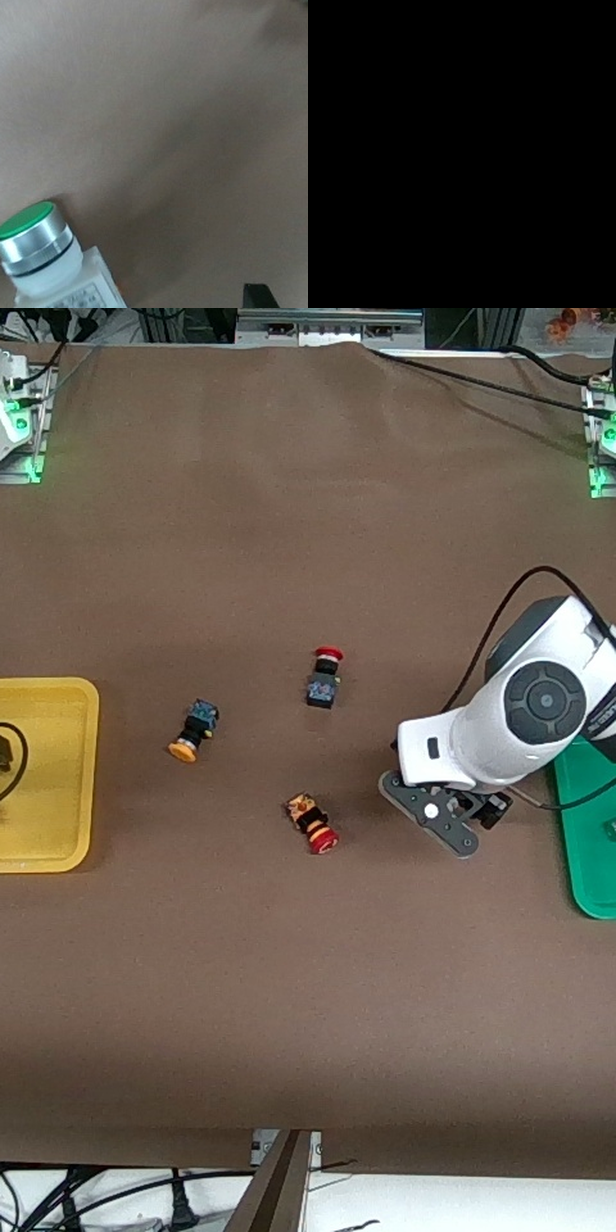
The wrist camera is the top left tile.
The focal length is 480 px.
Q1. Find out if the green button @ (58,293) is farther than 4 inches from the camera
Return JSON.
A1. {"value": true}

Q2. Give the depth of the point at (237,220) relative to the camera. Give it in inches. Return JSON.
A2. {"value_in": 8.6}

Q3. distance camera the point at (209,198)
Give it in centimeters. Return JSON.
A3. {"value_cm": 21.5}

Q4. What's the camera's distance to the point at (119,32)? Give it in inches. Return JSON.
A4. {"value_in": 7.6}

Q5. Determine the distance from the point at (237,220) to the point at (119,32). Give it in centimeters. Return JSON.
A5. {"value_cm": 9.9}

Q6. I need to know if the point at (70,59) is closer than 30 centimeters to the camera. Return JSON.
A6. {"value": true}

